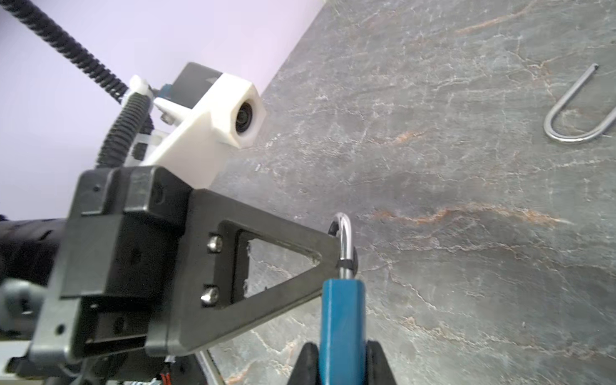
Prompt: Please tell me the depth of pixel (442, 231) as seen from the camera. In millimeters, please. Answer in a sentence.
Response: The range from the camera to pixel (442, 231) is 254 mm.

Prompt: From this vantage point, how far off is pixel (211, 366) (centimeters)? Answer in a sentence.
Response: From where the picture was taken, pixel (211, 366) is about 35.7 cm away.

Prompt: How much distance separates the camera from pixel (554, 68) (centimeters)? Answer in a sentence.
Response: In this image, the depth of pixel (554, 68) is roughly 25.8 cm.

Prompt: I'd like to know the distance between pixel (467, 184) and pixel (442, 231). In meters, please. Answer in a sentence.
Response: Measured in 3D, the distance from pixel (467, 184) to pixel (442, 231) is 0.050 m.

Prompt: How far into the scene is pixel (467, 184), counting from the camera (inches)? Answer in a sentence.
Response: From where the picture was taken, pixel (467, 184) is about 10.2 in away.

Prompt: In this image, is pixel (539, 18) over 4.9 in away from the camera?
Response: Yep

